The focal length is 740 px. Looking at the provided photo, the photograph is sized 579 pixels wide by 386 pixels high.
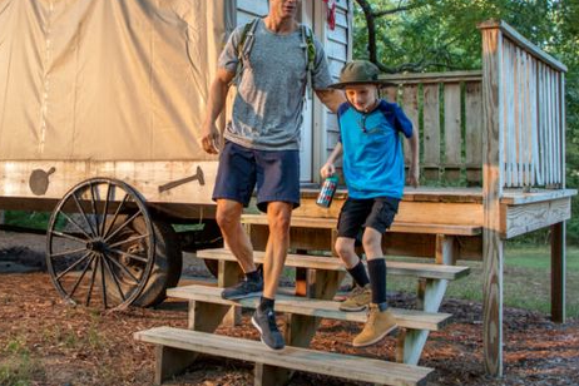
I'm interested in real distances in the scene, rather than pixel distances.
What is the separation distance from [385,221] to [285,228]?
1.99 ft

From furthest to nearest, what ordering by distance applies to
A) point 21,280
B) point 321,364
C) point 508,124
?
point 21,280 > point 508,124 > point 321,364

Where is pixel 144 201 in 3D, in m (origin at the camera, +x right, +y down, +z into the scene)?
(-1.10, 0.06, 5.55)

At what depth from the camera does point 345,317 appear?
3.99 m

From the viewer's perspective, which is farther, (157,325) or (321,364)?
(157,325)

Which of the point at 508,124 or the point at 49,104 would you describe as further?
the point at 49,104

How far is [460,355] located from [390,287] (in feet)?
15.6

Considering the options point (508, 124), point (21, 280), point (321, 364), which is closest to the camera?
point (321, 364)

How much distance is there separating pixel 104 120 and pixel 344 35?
8.74 ft

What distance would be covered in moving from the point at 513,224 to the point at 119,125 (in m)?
2.94

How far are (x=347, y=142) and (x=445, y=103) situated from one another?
3123mm

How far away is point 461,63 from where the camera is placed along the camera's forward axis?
13.8 m

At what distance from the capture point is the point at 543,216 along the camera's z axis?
5777 millimetres

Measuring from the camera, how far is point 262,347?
389 centimetres

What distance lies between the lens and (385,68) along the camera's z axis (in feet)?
42.5

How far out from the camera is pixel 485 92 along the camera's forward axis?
4637 millimetres

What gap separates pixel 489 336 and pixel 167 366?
6.33 feet

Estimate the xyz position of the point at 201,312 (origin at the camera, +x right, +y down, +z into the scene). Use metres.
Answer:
(-0.54, 0.71, 4.47)

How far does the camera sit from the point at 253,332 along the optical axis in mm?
5303

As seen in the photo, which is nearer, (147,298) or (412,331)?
(412,331)

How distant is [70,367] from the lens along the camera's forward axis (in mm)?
4310

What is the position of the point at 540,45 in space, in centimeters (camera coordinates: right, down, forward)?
(412, -246, 1261)

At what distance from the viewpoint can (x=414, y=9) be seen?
1410cm
